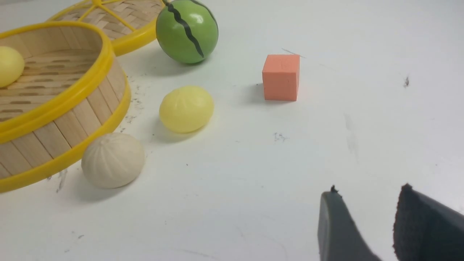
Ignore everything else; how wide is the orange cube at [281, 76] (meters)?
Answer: 0.036 meters.
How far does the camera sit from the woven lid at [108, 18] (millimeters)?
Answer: 487 millimeters.
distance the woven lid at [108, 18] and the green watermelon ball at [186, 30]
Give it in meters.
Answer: 0.189 meters.
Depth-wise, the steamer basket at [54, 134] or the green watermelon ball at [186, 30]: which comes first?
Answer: The steamer basket.
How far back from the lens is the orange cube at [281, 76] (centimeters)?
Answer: 31.8 centimeters.
